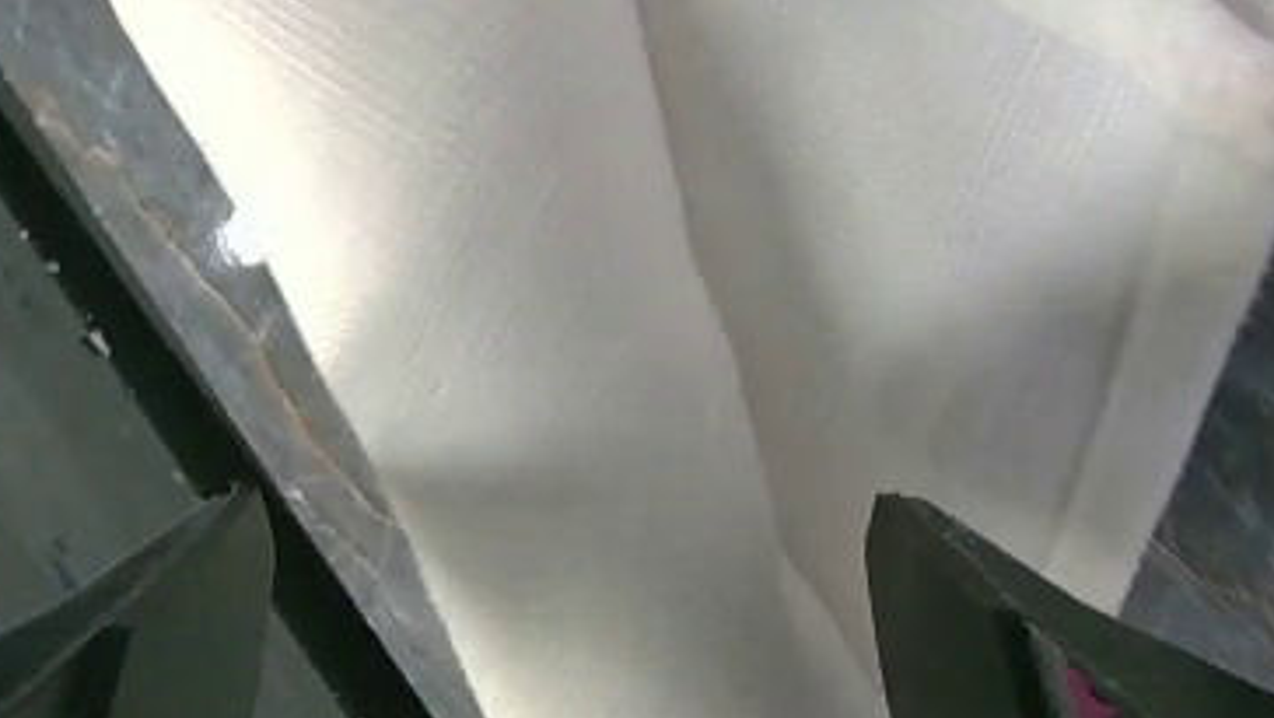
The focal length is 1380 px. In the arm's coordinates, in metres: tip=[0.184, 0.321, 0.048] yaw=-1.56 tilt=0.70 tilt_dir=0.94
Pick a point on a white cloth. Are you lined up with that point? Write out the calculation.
White cloth: pixel (768, 148)
Spot straight below the gripper: (598, 500)
Offset right in the picture: about 0.004 m
Offset up in the picture: about 0.033 m
Picture right, in the arm's axes = (cos(yaw), sin(yaw)) = (cos(-1.56), sin(-1.56)) = (0.011, -1.000)
Picture up, in the arm's axes = (-sin(yaw), cos(yaw)) = (1.000, 0.011)
Move = offset right * picture right + offset up * picture up = 0.004 * (0.011, -1.000) + 0.033 * (1.000, 0.011) = (0.033, -0.004) m
Target = tip + move = (0.184, 0.321) + (0.033, -0.004) = (0.217, 0.317) m
Length of the move = sqrt(0.033^2 + (-0.004)^2) = 0.033 m
Lined up (within 0.02 m)? 0.033 >= 0.02, so no
